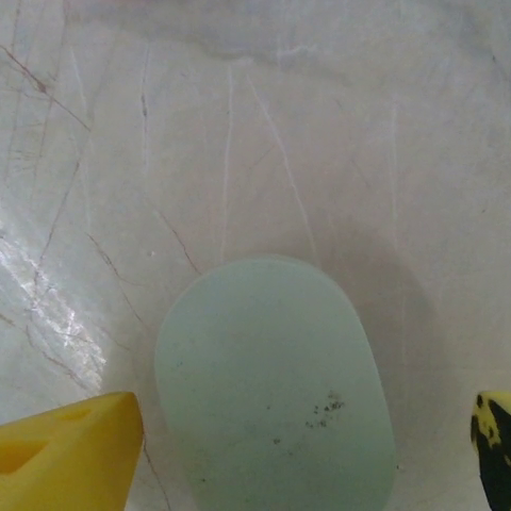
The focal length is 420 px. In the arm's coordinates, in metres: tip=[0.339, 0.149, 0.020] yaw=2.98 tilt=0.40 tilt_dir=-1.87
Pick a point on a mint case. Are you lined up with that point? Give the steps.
Mint case: at (275, 383)
Spot straight below the gripper: (306, 414)
Error right in the picture ≈ -0.006 m
Error up in the picture ≈ 0.012 m
Picture right, in the arm's axes = (cos(yaw), sin(yaw)) = (cos(2.98), sin(2.98)) = (-0.987, 0.161)
Picture up, in the arm's axes = (-sin(yaw), cos(yaw)) = (-0.161, -0.987)
Move = error right × picture right + error up × picture up = -0.006 × (-0.987, 0.161) + 0.012 × (-0.161, -0.987) = (0.004, -0.013) m
Target = tip + move = (0.339, 0.149) + (0.004, -0.013) = (0.343, 0.136) m
Length of the move = √(0.004² + (-0.013)²) = 0.014 m
Lined up (within 0.02 m)? 0.014 < 0.02, so yes
